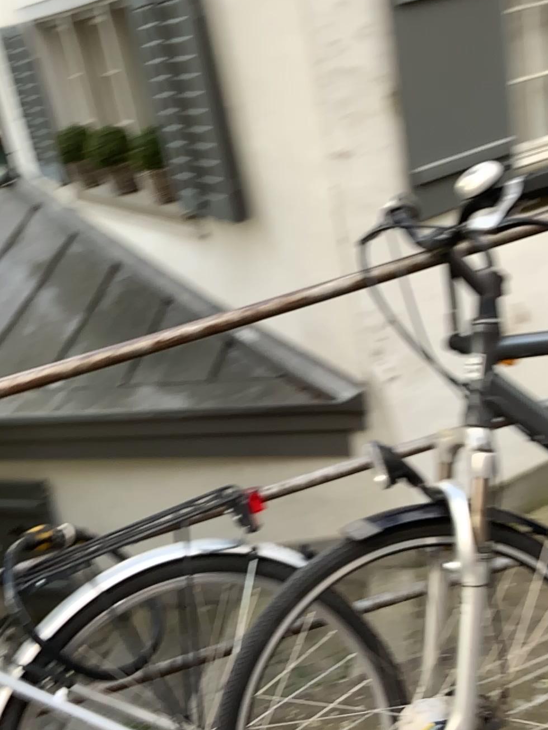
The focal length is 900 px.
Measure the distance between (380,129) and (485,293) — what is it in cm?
297

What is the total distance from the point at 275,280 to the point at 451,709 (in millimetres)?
3735

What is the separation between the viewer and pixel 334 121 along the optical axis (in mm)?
4081

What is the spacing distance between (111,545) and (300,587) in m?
0.31

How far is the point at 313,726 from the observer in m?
1.58

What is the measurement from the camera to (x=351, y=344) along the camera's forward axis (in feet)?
14.9

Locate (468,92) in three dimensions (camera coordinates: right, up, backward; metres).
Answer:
(0.91, 1.28, -4.29)

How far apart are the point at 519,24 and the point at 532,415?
11.9ft

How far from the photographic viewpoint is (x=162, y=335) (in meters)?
1.38

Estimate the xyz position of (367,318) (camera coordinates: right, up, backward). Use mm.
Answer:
(451, 222, -4351)

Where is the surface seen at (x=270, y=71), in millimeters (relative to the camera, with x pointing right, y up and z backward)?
(-14, 1376, -4245)

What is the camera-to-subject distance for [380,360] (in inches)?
176

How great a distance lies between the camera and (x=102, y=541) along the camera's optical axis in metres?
1.42

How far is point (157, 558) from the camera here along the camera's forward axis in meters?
1.43

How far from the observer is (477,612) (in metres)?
1.34

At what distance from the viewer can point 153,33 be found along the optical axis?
4876mm

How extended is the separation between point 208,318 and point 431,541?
49 centimetres
